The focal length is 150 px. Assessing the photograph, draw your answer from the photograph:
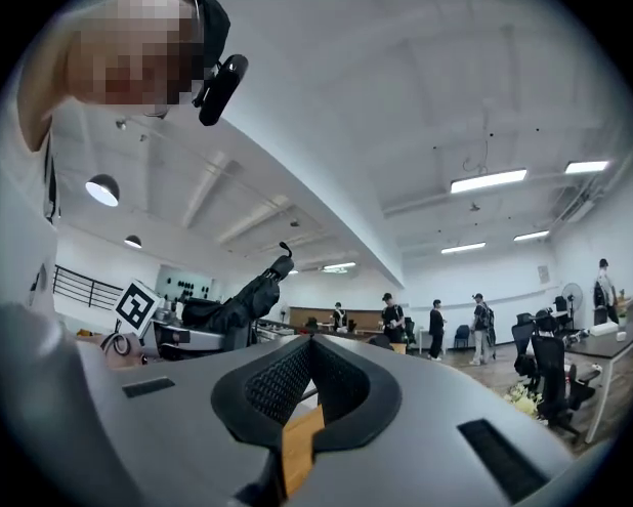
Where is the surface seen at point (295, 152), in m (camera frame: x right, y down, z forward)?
(-0.153, -0.738, 1.008)

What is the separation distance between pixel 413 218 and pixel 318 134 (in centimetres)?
306.0

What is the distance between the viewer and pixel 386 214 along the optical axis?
3.166m

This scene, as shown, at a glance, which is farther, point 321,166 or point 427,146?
point 427,146

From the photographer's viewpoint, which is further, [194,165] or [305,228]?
[305,228]

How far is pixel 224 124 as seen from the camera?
1.986 ft

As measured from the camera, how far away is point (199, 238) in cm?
509.2

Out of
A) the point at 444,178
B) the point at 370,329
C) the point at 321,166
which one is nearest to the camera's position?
the point at 321,166

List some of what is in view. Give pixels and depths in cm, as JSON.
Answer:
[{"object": "umbrella", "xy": [242, 300], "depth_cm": 25.2}]

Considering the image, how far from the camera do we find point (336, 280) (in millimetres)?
6406

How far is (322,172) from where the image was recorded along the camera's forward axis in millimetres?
1275

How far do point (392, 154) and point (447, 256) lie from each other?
13.340 feet

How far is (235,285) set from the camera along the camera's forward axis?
5966mm

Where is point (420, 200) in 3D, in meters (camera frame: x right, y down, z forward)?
(2.093, -1.081, 2.695)

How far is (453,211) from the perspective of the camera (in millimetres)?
2811

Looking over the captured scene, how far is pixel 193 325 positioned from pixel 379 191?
330.9cm

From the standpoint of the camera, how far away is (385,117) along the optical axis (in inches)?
62.97

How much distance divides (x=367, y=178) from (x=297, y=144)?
6.129 ft
